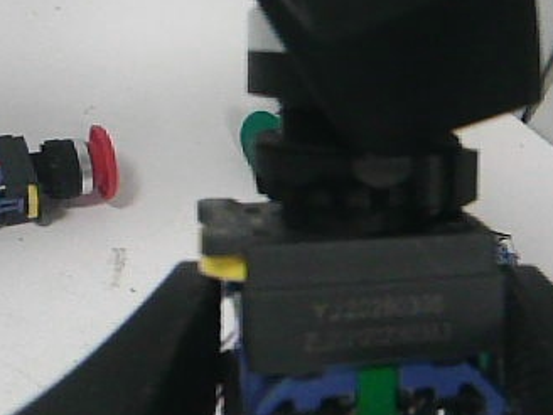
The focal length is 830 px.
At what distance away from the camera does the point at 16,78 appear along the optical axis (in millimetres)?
465

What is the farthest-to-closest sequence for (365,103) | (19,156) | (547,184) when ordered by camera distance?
(547,184), (19,156), (365,103)

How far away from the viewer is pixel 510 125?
0.57m

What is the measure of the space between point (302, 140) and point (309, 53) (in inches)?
0.70

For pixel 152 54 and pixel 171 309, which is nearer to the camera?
pixel 171 309

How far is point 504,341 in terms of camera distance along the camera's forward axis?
0.10 m

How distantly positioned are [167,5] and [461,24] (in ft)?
1.52

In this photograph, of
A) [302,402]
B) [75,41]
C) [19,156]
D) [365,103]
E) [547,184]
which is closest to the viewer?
[302,402]

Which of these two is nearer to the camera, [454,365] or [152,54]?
[454,365]

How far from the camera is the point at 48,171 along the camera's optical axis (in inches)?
16.58

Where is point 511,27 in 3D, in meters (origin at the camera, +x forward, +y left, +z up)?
(0.098, -0.029, 0.022)

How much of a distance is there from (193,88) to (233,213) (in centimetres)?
39.6

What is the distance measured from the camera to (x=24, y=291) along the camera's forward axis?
0.39 metres

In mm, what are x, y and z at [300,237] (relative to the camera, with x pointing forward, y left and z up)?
(101, -3, -4)

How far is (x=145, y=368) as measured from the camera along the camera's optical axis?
0.294 ft

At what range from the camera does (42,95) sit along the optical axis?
0.46 meters

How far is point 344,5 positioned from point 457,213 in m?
0.03

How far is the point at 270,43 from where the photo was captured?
113 millimetres

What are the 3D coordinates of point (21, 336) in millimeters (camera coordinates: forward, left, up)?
(379, 108, -54)

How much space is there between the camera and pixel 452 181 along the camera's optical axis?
0.365 ft

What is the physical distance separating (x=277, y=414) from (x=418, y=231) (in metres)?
0.04

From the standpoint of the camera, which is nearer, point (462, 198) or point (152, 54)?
point (462, 198)
